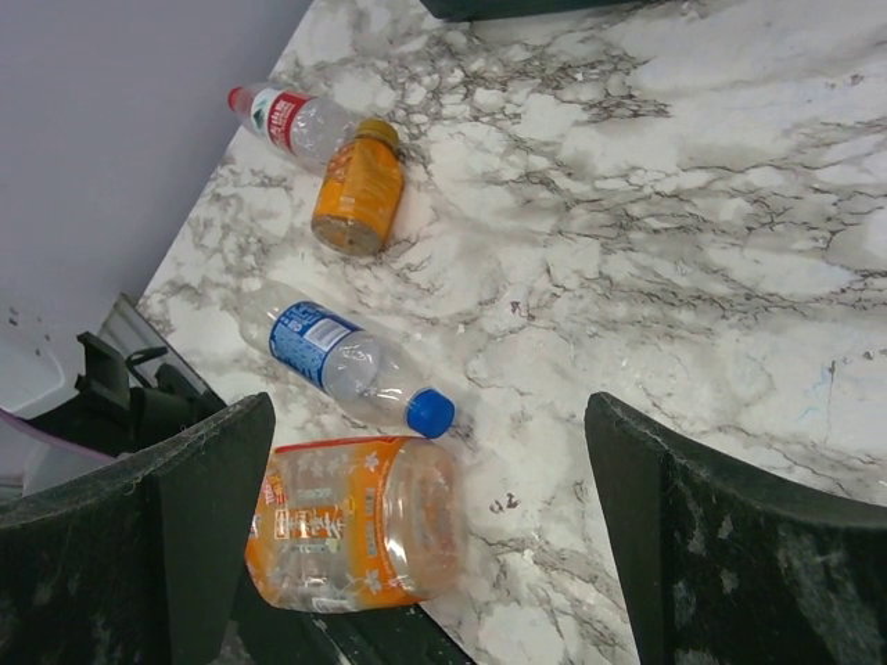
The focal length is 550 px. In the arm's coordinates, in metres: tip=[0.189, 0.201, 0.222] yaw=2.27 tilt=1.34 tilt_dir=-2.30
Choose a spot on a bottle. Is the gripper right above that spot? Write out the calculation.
Bottle: at (355, 366)
Where the gripper would land: (631, 497)
Gap right in the picture ≈ -0.162 m
Gap up in the picture ≈ 0.097 m
Picture right, in the arm's axes = (cos(yaw), sin(yaw)) = (cos(2.27), sin(2.27)) = (-0.644, 0.765)
Picture up, in the arm's axes = (-sin(yaw), cos(yaw)) = (-0.765, -0.644)
Move = gap right × picture right + gap up × picture up = -0.162 × (-0.644, 0.765) + 0.097 × (-0.765, -0.644) = (0.030, -0.186) m
Target = tip + move = (0.189, 0.201) + (0.030, -0.186) = (0.219, 0.015) m
Distance to move = √(0.030² + (-0.186)²) = 0.188 m
Lined up (within 0.02 m)? 0.188 ≥ 0.02, so no
